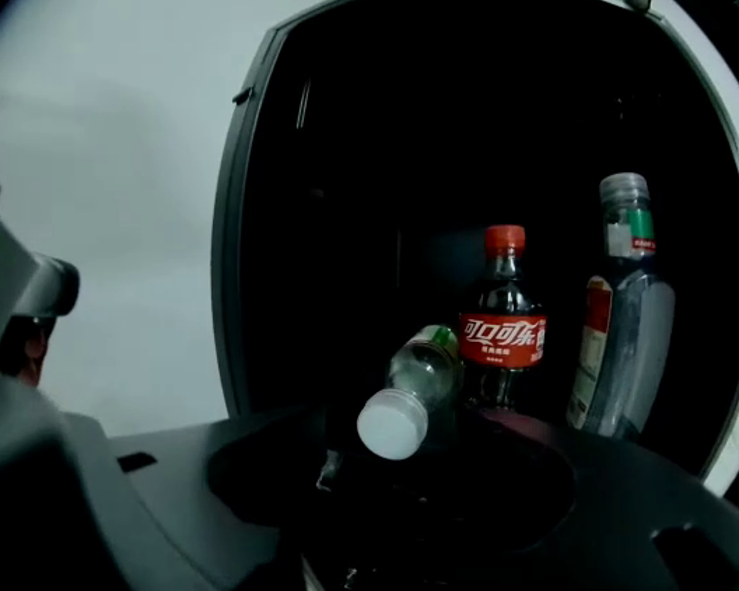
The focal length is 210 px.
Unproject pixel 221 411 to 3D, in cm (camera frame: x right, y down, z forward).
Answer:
(-36.8, 27.8, 42.6)

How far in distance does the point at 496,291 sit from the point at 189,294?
53.1 cm

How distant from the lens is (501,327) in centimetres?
11.3

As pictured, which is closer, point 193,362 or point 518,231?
point 518,231

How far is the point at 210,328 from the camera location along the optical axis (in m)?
0.424

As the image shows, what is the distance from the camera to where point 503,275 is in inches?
4.96

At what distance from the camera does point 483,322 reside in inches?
4.80

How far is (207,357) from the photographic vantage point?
16.26 inches

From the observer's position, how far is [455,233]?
0.341 meters

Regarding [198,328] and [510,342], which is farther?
[198,328]

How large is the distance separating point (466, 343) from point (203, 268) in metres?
0.521

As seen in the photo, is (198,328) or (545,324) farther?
(198,328)

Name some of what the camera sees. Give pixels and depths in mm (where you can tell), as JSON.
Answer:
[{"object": "fridge", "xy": [237, 234], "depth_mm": 117}, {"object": "clear bottle", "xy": [622, 332]}]

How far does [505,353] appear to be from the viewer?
11.1cm

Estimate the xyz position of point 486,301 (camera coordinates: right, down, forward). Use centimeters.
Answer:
(7.6, 0.4, 12.6)

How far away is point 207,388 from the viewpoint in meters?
0.404

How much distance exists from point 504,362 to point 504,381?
0.015 m
